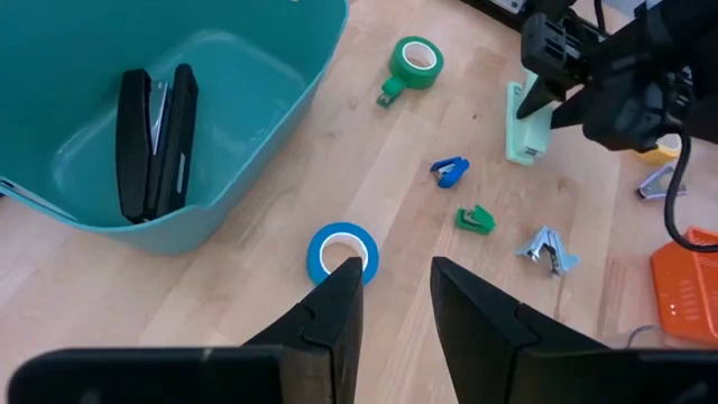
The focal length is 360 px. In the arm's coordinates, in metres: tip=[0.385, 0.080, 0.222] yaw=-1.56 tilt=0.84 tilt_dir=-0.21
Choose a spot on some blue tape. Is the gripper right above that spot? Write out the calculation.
Blue tape: pixel (336, 249)
Where the gripper would land: (312, 344)
Gap right in the image ≈ 0.015 m
Gap up in the image ≈ 0.080 m
Image right, in the arm's axes = (cos(yaw), sin(yaw)) = (cos(-1.56), sin(-1.56)) = (0.011, -1.000)
Image up, in the arm's axes = (-sin(yaw), cos(yaw)) = (1.000, 0.011)
Move = gap right * image right + gap up * image up = 0.015 * (0.011, -1.000) + 0.080 * (1.000, 0.011) = (0.080, -0.014) m
Goal = tip + move = (0.385, 0.080) + (0.080, -0.014) = (0.465, 0.066) m
Distance to move = sqrt(0.080^2 + (-0.014)^2) = 0.081 m
Lined up (within 0.02 m)? 0.081 >= 0.02, so no
